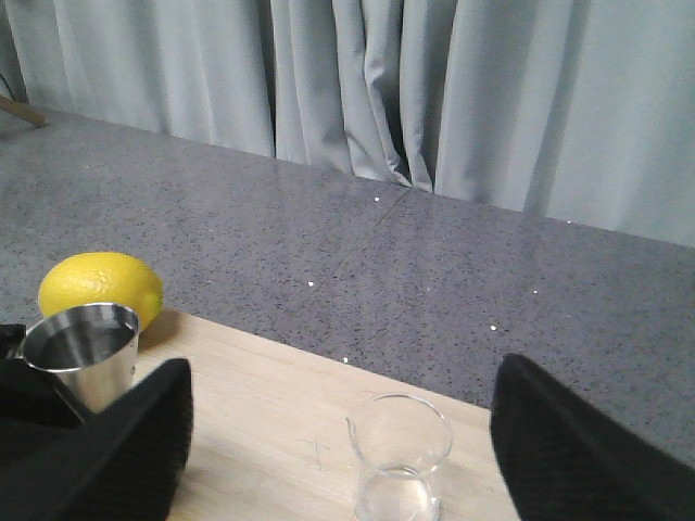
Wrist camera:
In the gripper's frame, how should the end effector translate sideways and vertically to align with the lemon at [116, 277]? Shift 15.4 cm to the left and 7.2 cm down.
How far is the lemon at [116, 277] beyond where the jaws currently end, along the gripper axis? About 23.2 cm along the axis.
